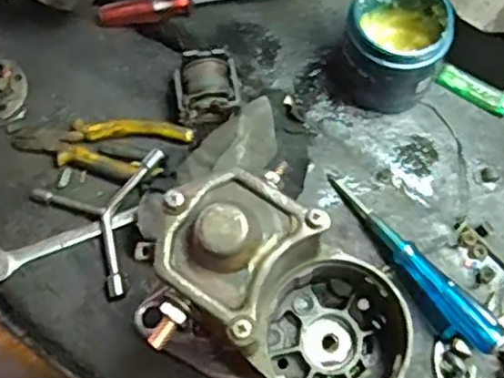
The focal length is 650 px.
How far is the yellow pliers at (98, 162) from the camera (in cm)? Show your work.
Opposite edges: (11, 141), (194, 141)
Physical size across the view ≈ 16.8 cm
Size in the image = 194 − 11 = 183 px
Depth = focal length × physical size / size in the image = 650 × 16.8 / 183 = 59.7 cm
